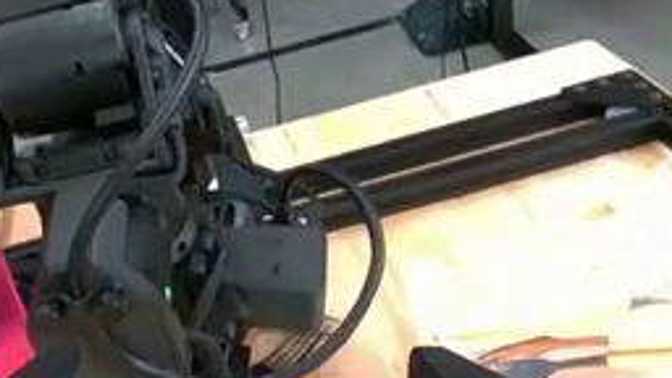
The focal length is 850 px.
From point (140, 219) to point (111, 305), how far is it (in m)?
0.047

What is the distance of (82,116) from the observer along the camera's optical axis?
0.343 m

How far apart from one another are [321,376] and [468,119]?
0.296 metres

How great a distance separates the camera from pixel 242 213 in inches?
19.66

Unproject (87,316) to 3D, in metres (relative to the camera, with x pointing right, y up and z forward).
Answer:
(-0.094, -0.048, 0.310)

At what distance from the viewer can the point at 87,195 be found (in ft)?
1.076

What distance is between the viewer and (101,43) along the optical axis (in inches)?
12.98

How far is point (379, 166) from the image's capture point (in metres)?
0.704

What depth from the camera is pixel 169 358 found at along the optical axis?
1.082 ft

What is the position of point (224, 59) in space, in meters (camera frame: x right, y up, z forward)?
(-0.409, 0.463, 3.040)

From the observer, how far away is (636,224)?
0.615 meters

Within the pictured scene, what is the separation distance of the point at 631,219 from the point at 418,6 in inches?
98.85

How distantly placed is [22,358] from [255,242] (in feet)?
0.592

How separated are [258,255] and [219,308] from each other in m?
0.037

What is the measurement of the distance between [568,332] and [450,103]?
1.078ft

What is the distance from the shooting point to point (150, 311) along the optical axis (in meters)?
0.315

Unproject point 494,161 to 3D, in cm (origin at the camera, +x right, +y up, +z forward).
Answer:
(11.7, 2.0, 68.4)

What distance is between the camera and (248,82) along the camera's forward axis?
284.9 cm
